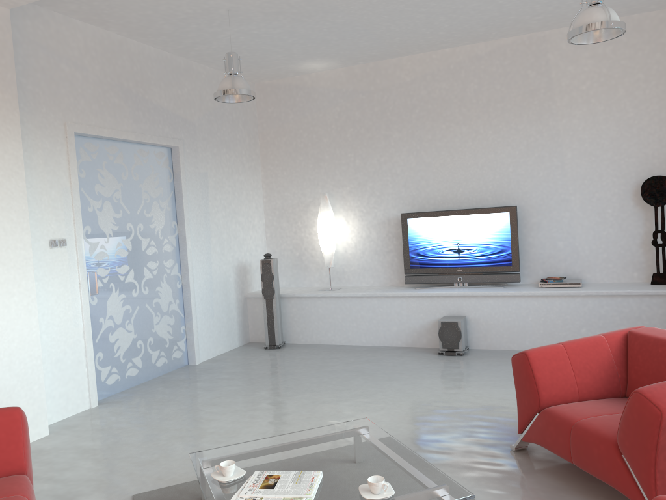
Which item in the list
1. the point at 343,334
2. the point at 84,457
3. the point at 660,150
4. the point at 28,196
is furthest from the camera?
the point at 343,334

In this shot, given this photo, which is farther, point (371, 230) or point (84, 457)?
point (371, 230)

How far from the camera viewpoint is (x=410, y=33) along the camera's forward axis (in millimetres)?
6253

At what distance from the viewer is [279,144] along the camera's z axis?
7.93 metres

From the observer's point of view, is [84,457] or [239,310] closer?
[84,457]

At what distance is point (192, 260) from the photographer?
259 inches

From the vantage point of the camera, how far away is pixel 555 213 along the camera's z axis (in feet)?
21.6

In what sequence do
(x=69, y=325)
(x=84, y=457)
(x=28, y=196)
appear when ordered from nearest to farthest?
(x=84, y=457), (x=28, y=196), (x=69, y=325)

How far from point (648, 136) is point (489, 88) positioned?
5.85ft

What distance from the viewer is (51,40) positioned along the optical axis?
16.3 feet

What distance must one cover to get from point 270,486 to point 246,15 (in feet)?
14.1

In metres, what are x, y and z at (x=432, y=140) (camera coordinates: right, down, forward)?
(1.22, -1.34, 7.08)

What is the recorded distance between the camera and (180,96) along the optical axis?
21.4 ft

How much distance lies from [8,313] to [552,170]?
18.3 ft

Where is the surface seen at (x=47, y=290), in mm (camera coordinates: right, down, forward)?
(-2390, 335, 4833)

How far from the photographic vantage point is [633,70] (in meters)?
6.15

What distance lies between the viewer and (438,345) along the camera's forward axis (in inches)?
261

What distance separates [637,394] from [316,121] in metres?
5.80

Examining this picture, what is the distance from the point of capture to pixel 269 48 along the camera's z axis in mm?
6456

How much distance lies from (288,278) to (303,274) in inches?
9.5

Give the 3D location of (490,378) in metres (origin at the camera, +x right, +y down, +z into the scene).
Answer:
(1.44, 1.18, 5.29)

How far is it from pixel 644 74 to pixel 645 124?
525mm

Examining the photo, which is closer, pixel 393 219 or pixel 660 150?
pixel 660 150
